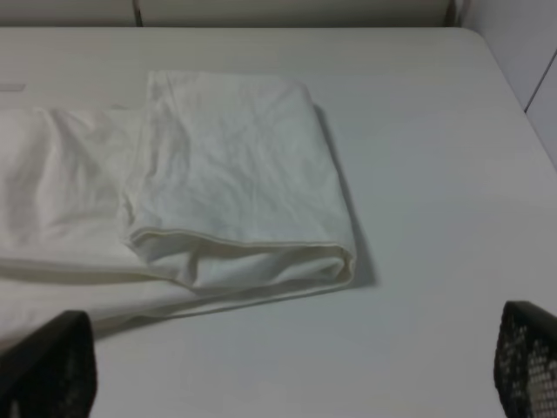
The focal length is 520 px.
Question: is point (16, 167) closer than 0.9 m to the camera
Answer: yes

Question: Is the distance from the camera to point (68, 345) smaller than the distance from the camera to point (445, 326)?
Answer: yes

Question: Along the viewing direction, how far away is point (264, 287)?
Answer: 0.416 m

Question: Which is farther away in this picture, point (64, 68) or point (104, 298)?
Answer: point (64, 68)

Question: how far away is point (249, 178) from the camera in this shot
Answer: 0.465 m

Question: how far between point (64, 68) and point (264, 287)
Answer: 0.374 m

Question: What's the straight distance from point (445, 326) over to point (16, 167)?
Answer: 0.375 m

Question: Find the distance between point (104, 298) and point (249, 178).
Answer: 0.157 m

